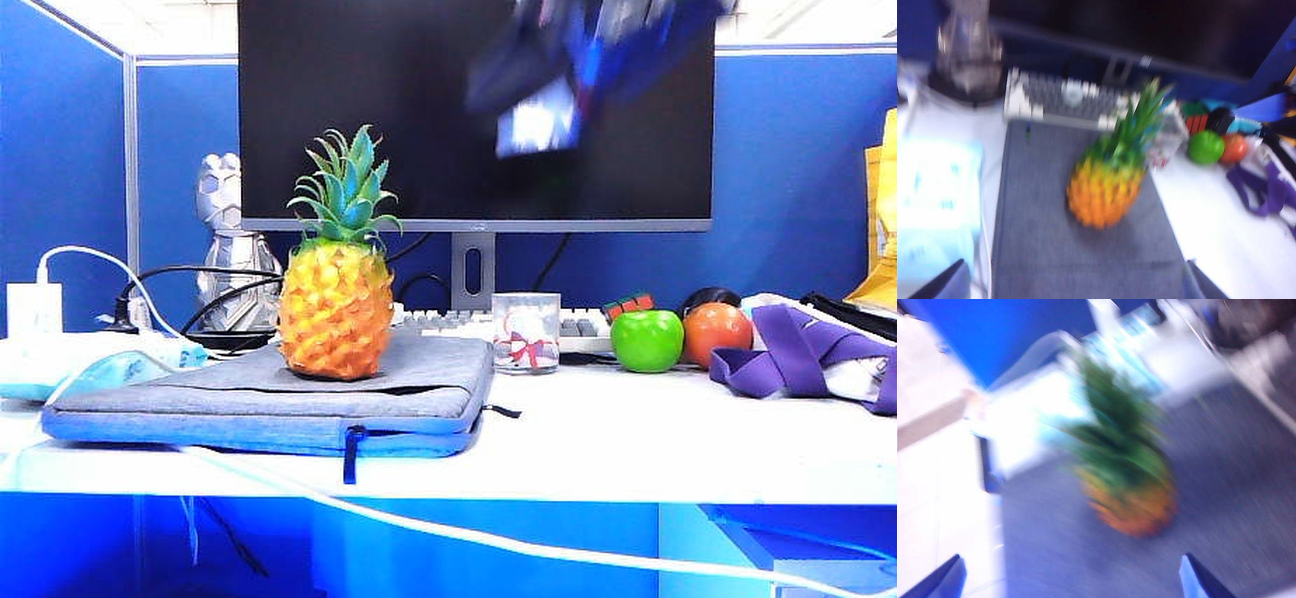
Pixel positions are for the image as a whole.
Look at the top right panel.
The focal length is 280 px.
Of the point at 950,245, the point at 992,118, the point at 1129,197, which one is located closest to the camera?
the point at 950,245

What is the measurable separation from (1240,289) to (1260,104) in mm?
642

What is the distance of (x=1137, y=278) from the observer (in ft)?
1.25

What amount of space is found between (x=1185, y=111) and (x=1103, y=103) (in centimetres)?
23.0

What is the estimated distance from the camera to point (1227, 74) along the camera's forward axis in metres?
0.68

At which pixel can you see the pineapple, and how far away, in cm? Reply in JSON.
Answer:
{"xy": [1106, 187], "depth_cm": 37.2}

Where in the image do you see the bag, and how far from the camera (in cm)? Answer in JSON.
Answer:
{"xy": [1040, 249], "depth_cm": 36.8}

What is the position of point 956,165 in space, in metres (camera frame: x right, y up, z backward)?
(-0.202, -0.021, -0.395)

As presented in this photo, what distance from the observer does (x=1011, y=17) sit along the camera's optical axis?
1.561ft

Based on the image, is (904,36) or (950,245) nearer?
(950,245)

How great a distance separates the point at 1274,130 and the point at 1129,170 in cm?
68.8

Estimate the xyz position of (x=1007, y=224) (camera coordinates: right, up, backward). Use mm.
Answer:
(-126, -100, -381)

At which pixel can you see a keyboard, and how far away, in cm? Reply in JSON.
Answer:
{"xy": [1064, 103], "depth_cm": 62.1}

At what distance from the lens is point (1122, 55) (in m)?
0.57

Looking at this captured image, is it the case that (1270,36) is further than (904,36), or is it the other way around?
(1270,36)

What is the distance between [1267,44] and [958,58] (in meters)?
0.66

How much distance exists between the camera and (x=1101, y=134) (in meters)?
0.60

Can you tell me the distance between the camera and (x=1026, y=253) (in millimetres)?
358

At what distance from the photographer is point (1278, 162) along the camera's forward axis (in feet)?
2.25

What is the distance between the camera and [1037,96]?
24.05 inches
